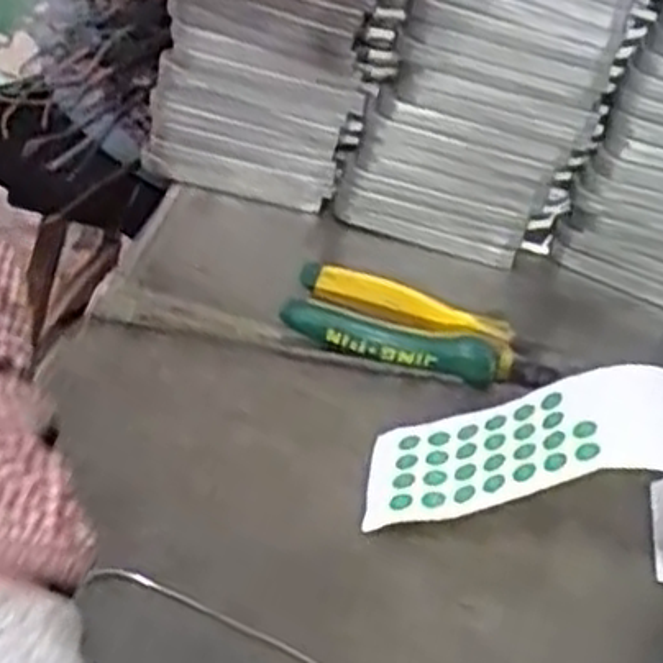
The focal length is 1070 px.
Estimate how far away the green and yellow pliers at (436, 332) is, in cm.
52.9
